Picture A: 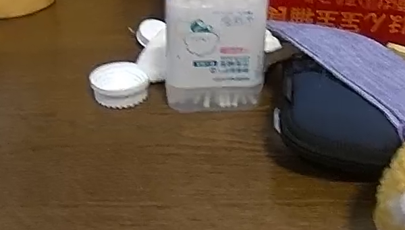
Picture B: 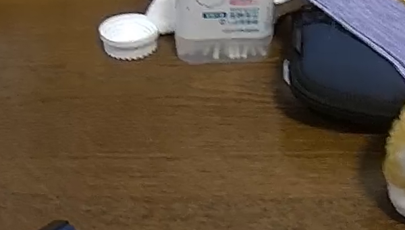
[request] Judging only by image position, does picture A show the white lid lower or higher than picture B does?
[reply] Lower
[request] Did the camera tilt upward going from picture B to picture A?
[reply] Yes
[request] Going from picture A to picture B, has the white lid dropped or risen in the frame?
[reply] Risen
